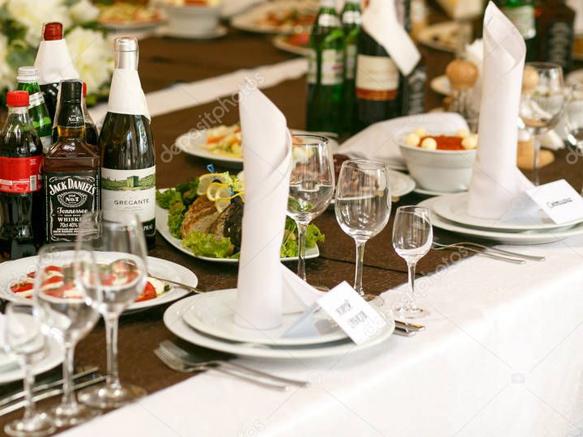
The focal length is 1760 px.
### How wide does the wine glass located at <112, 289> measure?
0.07 m.

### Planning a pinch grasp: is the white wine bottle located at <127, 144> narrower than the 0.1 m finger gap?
Yes.

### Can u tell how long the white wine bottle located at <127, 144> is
0.30 m.

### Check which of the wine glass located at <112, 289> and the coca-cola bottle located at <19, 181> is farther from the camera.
The coca-cola bottle.

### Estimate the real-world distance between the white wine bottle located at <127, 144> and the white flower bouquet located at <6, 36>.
1.01 m.

